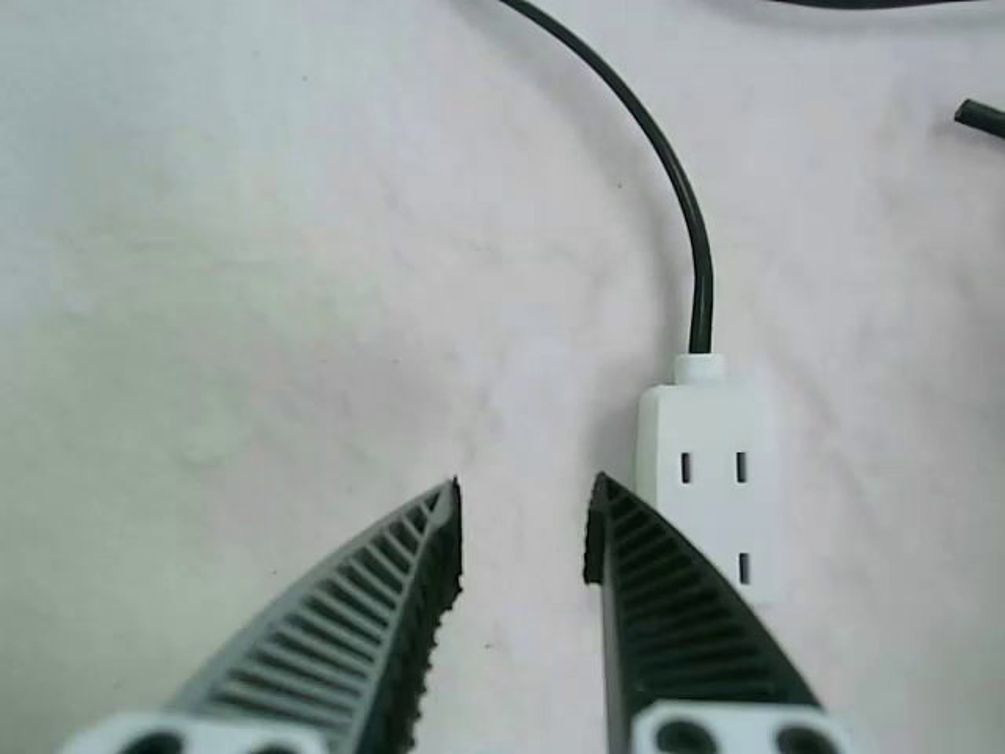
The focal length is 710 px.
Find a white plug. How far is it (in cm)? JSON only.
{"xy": [707, 448], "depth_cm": 15.5}
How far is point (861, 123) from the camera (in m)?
0.17
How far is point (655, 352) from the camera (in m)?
0.17
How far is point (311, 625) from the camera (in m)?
0.09
